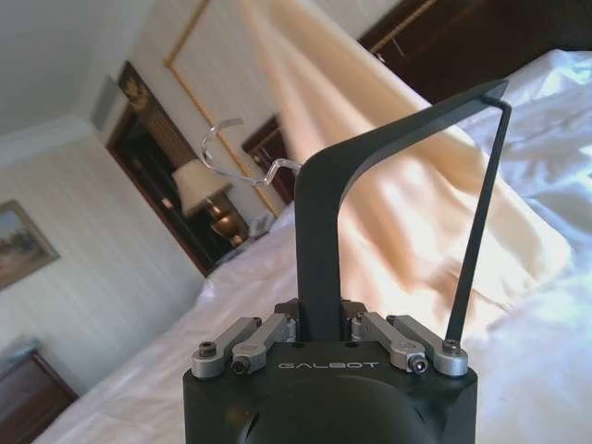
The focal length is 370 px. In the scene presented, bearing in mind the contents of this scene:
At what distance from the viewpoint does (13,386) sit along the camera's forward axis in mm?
2398

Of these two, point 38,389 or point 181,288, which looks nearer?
point 38,389

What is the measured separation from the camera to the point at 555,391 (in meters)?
0.33

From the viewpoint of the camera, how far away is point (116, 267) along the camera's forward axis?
346.6 centimetres

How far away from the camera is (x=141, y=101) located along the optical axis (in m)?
2.97

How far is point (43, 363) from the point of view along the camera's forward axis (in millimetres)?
2524

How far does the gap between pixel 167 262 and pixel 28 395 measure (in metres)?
1.63

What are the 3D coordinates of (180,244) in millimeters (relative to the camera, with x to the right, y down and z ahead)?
(-1255, 188, 3901)

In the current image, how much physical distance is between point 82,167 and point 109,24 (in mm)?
1449

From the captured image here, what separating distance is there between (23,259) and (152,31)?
7.018 ft

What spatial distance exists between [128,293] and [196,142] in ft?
5.37

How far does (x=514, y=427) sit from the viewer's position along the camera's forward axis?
321 mm

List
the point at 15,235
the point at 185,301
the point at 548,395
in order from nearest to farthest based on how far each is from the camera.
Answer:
the point at 548,395 → the point at 15,235 → the point at 185,301

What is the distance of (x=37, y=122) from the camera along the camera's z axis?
10.869 ft

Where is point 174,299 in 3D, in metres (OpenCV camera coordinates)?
(-1.265, 0.738, 3.722)

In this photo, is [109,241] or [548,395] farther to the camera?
[109,241]

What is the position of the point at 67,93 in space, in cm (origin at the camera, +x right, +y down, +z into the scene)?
(-205.1, -118.9, 321.9)

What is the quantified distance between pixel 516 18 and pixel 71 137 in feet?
12.34

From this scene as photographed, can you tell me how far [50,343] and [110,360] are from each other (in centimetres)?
49.5

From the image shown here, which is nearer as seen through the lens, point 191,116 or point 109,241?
point 191,116

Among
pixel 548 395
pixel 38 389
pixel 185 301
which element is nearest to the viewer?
pixel 548 395

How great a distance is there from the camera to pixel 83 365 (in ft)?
10.08

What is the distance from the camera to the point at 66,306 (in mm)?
3120
